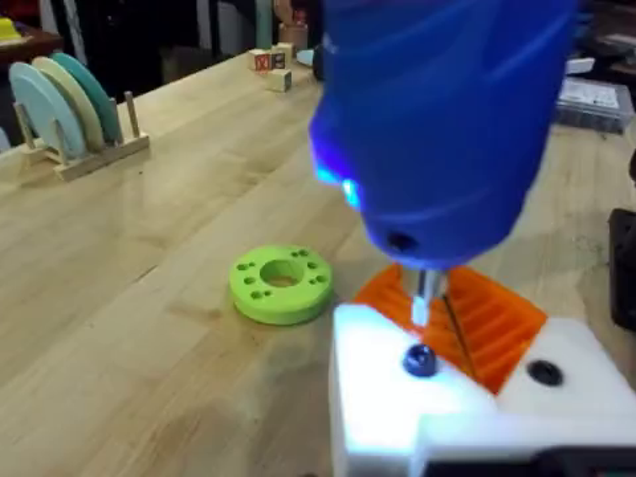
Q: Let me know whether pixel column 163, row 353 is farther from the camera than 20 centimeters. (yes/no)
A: yes
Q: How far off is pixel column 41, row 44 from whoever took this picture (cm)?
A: approx. 136.8 centimeters
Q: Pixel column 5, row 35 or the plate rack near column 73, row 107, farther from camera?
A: pixel column 5, row 35
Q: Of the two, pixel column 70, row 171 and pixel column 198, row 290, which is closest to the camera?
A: pixel column 198, row 290
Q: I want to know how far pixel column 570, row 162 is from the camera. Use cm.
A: approx. 67.1 centimeters
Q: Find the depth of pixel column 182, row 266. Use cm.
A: approx. 44.1 centimeters
